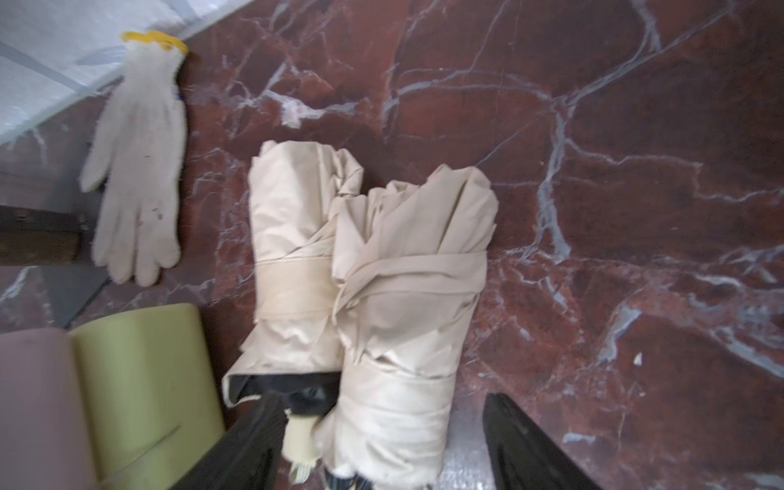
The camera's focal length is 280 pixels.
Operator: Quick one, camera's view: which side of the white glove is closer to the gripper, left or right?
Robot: right
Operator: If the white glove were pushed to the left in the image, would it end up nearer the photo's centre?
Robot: no
